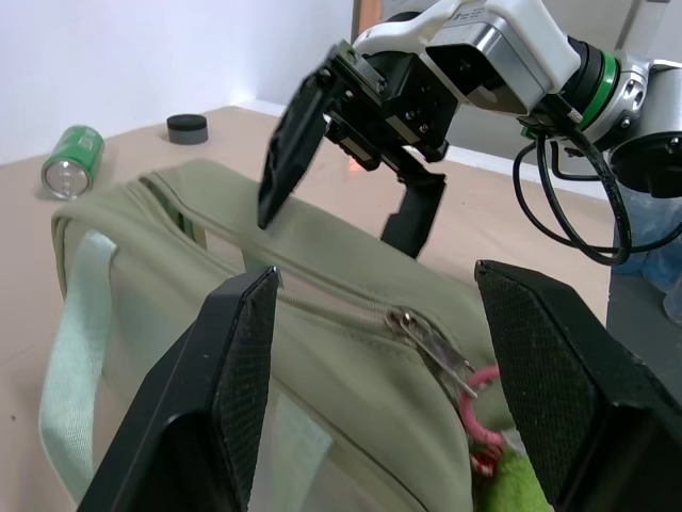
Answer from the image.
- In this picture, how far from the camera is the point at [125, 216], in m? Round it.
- I'd estimate 0.20 meters.
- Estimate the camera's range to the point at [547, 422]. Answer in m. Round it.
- About 0.07 meters from the camera.
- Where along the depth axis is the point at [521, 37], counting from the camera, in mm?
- Around 157 millimeters.
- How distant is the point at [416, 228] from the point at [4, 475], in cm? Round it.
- The distance is about 27 centimeters.
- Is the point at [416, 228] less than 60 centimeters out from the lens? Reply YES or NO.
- YES
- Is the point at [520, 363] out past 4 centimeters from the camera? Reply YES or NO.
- YES
